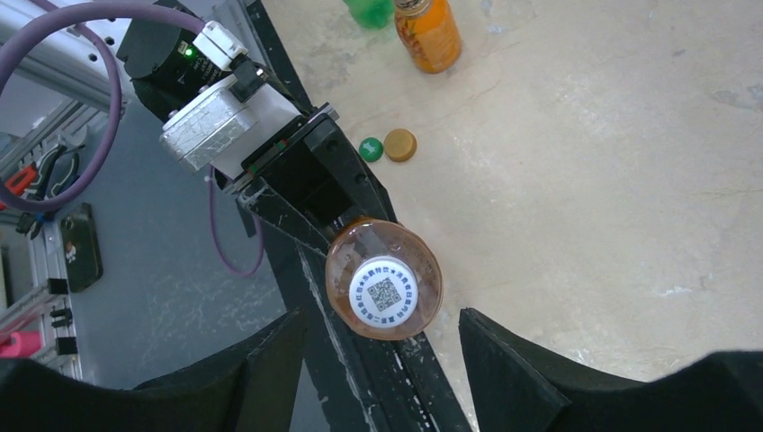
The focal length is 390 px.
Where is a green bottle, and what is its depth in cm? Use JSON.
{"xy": [372, 20], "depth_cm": 51.9}
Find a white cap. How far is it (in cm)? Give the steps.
Location: (382, 285)
Edge pixels: (383, 256), (383, 328)
Size in pixels = 328 − 256 = 72 px
Actual size ≈ 3.0 cm
Distance from the camera = focal length × actual size ÷ size in pixels = 390 × 3.0 ÷ 72 = 16.2 cm
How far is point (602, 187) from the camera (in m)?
0.393
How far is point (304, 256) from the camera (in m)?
0.504
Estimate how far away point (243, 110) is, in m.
0.193
